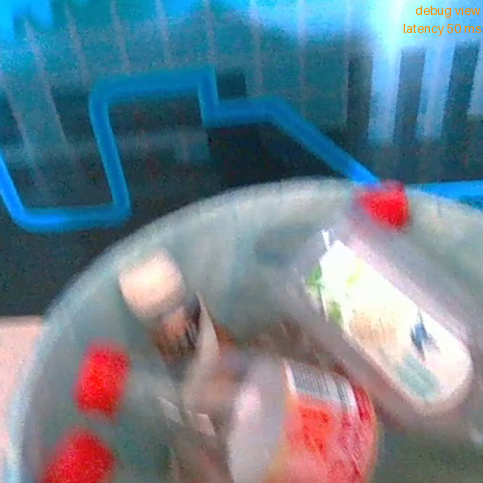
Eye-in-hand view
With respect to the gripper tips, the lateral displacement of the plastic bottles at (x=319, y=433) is 1.7 in right.
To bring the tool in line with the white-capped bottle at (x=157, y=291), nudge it left.
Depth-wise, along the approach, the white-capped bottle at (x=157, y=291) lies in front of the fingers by 7.3 in.
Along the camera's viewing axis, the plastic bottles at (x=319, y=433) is 9.3 in out.
